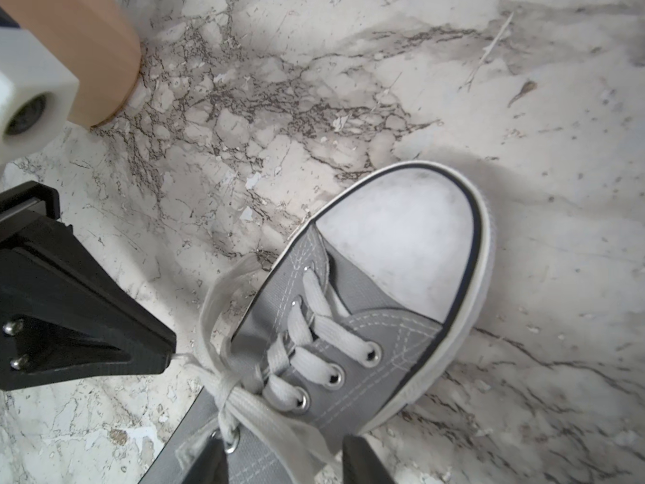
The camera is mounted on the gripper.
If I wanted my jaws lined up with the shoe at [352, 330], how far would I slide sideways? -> 2.9 centimetres right
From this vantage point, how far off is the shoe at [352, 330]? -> about 12.6 centimetres
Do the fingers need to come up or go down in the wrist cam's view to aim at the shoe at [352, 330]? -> up
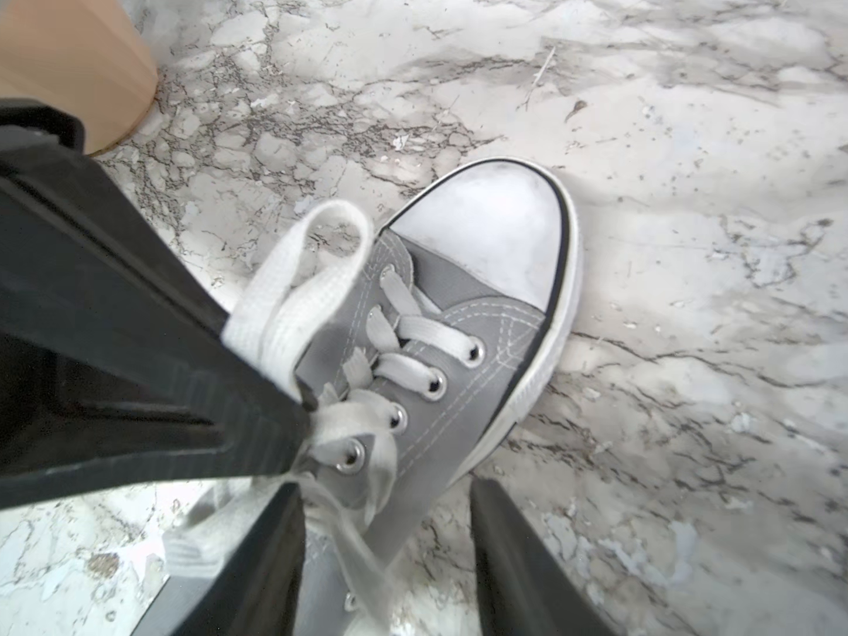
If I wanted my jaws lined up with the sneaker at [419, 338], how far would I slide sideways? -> 1.3 centimetres right
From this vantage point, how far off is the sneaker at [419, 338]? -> about 13.1 centimetres
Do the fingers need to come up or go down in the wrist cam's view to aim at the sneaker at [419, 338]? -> up
